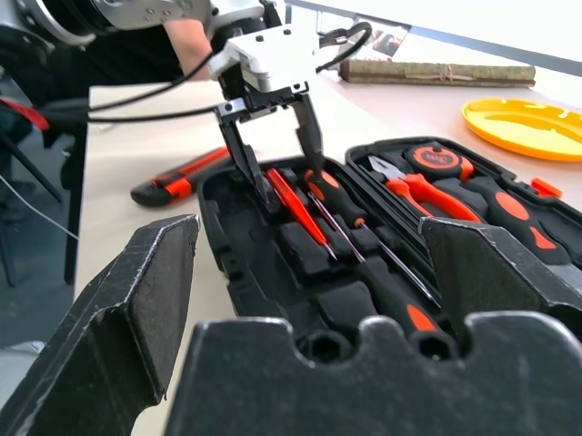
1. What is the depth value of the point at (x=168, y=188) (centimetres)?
Approximately 32.8 cm.
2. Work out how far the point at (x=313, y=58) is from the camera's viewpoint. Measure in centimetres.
Approximately 22.7 cm.
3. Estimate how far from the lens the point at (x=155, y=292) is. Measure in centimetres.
Approximately 6.8 cm.
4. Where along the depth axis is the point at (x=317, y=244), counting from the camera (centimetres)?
Approximately 26.1 cm.
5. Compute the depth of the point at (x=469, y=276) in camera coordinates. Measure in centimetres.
Approximately 7.9 cm.
